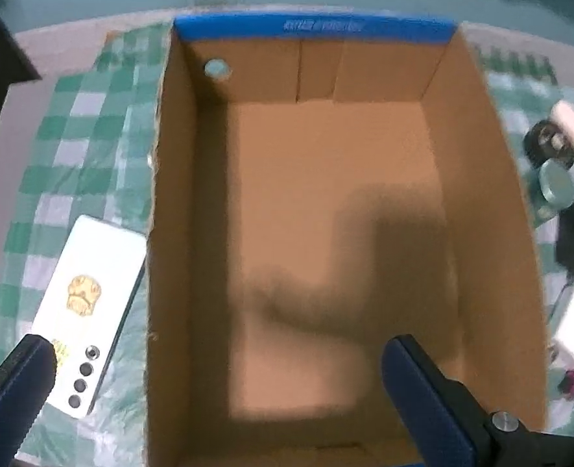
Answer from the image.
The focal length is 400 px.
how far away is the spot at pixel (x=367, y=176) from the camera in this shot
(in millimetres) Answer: 335 millimetres
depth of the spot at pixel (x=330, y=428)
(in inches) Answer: 10.7 inches
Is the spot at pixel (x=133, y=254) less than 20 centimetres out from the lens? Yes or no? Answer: No
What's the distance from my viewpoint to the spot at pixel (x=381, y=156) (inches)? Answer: 13.5 inches
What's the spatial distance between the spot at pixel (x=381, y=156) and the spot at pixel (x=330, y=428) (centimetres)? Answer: 22.7 centimetres
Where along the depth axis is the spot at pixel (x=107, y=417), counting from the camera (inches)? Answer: 10.3 inches
